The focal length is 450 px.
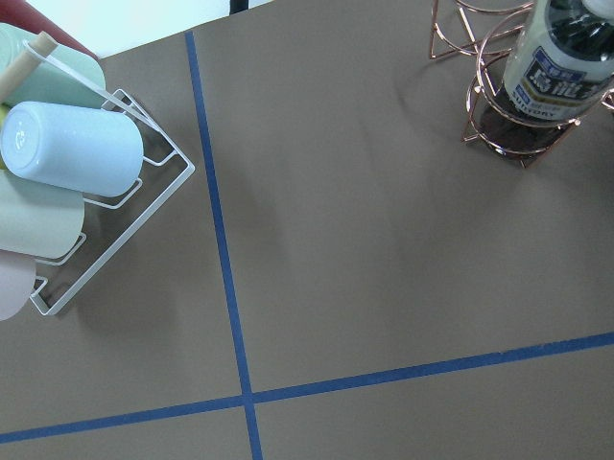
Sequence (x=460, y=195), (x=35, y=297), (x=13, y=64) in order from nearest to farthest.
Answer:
1. (x=13, y=64)
2. (x=460, y=195)
3. (x=35, y=297)

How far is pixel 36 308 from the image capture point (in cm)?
49.1

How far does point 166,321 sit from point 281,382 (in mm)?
134

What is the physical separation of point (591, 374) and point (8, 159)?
0.49 metres

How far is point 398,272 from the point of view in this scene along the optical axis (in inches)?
16.13

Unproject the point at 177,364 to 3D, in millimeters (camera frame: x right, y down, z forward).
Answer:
(-130, 132, 445)

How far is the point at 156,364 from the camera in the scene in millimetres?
450

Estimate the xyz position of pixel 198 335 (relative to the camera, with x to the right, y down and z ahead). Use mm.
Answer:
(-109, 103, 444)

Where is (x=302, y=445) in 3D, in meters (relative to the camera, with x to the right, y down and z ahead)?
(-0.004, 0.195, 0.408)

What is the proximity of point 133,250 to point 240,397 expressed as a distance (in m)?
0.19

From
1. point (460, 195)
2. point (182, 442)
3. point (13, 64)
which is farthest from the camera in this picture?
point (182, 442)

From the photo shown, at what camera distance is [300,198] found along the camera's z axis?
44.0 cm

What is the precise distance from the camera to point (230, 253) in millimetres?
449

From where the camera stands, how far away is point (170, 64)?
1.623 ft

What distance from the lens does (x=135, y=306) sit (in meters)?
0.46

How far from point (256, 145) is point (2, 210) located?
228 mm

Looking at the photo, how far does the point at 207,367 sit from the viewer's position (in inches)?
17.24

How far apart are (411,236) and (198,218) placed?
215 mm

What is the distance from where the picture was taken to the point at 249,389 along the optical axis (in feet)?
1.40

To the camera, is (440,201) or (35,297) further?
(35,297)

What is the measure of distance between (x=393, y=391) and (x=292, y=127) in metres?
0.27

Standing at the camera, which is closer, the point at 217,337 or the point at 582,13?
the point at 582,13
